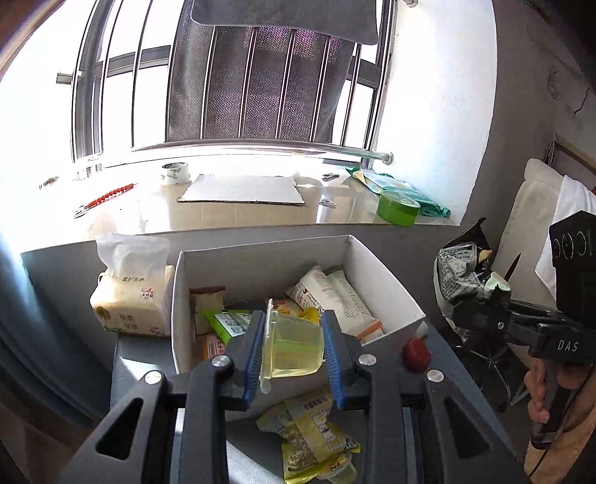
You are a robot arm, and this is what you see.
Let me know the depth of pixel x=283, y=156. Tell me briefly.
Its depth is about 76.9 cm.
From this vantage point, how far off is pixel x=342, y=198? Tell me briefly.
I'd estimate 56.3 cm.
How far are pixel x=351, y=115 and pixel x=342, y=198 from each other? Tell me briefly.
Roughly 43.6 cm.
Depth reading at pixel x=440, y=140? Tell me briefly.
Depth: 58.8 cm.
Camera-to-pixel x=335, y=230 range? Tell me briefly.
Roughly 44.1 cm.
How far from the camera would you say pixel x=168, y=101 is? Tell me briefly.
Approximately 51.6 cm.
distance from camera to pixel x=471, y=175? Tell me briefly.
I'd estimate 50.6 cm.
